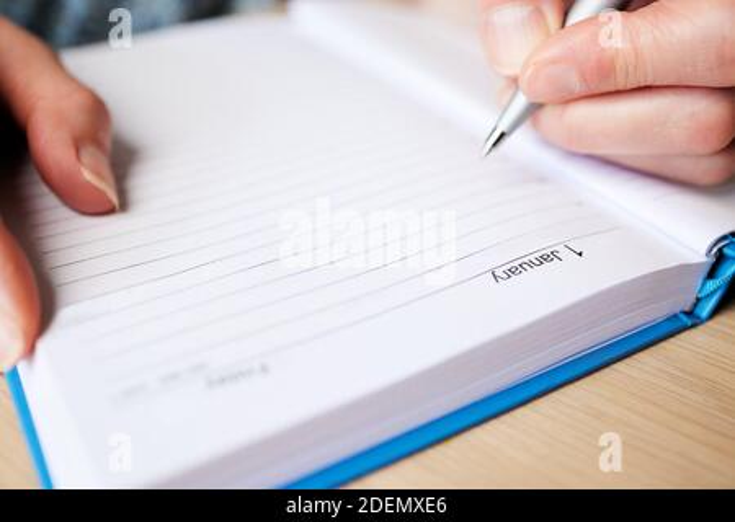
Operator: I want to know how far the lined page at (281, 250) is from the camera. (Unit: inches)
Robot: 9.7in or so.
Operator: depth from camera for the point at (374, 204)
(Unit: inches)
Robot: The camera is 10.5in from the point at (374, 204).
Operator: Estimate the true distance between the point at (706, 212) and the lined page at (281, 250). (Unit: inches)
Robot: It's about 4.0in.
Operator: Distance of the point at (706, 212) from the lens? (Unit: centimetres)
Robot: It's about 26.2cm away.
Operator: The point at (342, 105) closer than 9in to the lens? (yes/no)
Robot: No
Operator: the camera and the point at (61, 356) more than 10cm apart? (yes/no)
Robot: Yes
